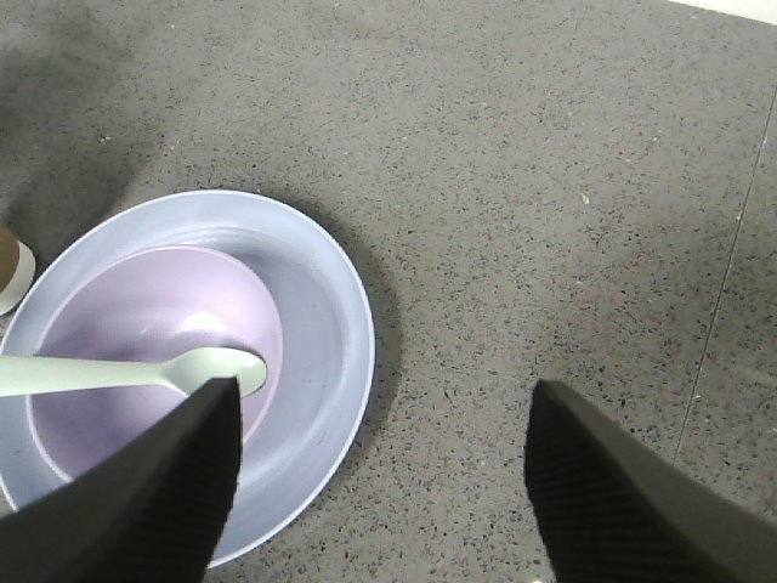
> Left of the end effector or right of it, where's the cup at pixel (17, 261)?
left
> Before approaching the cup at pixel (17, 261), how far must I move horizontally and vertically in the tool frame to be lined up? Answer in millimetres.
left 241 mm, down 64 mm
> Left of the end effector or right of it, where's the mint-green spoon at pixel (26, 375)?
left
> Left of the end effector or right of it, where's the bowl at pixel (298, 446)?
left
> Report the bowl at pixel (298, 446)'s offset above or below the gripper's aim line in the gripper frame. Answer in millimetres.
down 136 mm
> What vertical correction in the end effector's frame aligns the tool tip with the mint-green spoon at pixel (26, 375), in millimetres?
down 85 mm
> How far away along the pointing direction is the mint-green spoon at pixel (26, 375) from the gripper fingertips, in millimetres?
165 mm
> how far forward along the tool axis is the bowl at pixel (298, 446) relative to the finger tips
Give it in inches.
6.9 in
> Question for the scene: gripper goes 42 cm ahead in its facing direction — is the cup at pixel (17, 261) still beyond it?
no
